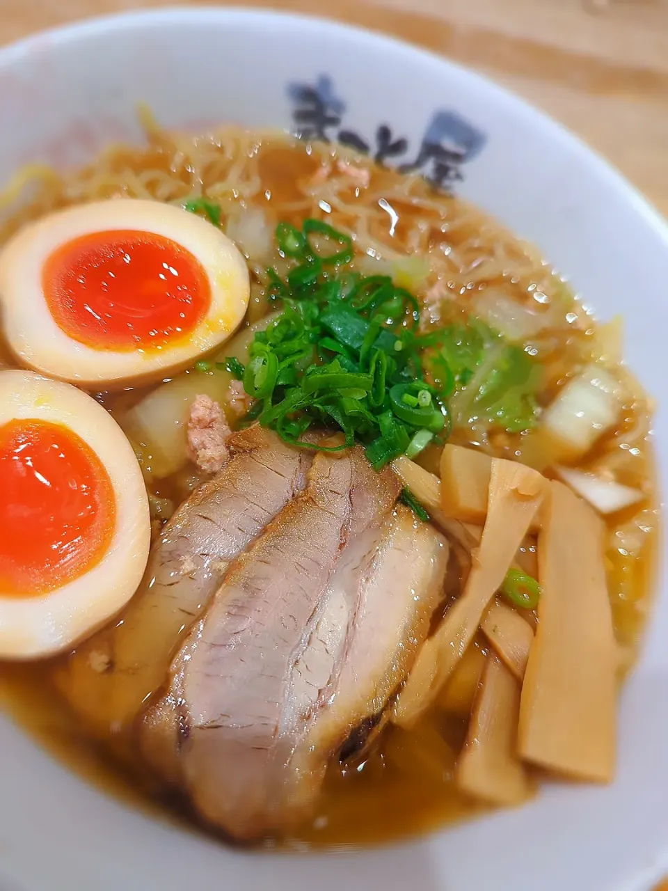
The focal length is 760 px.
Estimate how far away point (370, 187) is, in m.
0.222
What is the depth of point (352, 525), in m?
0.169
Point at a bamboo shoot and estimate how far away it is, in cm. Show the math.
Location: (570, 648)
Edge pixels: (570, 490), (570, 773)
Apparent size = 773 - 490 = 283 px
Actual size ≈ 6.1 cm
Distance = focal length * actual size / apparent size = 760 * 6.1 / 283 = 16.4 cm
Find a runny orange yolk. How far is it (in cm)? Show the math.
Location: (126, 289)
Edge pixels: (42, 282), (209, 296)
Apparent size = sqrt((209 - 42)^2 + (296 - 282)^2) = 168 px
Actual size ≈ 4.0 cm
Distance = focal length * actual size / apparent size = 760 * 4.0 / 168 = 18.1 cm
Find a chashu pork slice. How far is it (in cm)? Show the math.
Location: (273, 649)
Edge pixels: (207, 820), (356, 448)
Apparent size = sqrt((356 - 207)^2 + (820 - 448)^2) = 401 px
Actual size ≈ 8.3 cm
Distance = focal length * actual size / apparent size = 760 * 8.3 / 401 = 15.7 cm
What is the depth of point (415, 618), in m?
0.167
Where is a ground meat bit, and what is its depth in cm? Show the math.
Location: (207, 434)
Edge pixels: (202, 394), (210, 472)
Apparent size = sqrt((210 - 202)^2 + (472 - 394)^2) = 78 px
Actual size ≈ 1.8 cm
Distance = focal length * actual size / apparent size = 760 * 1.8 / 78 = 17.5 cm
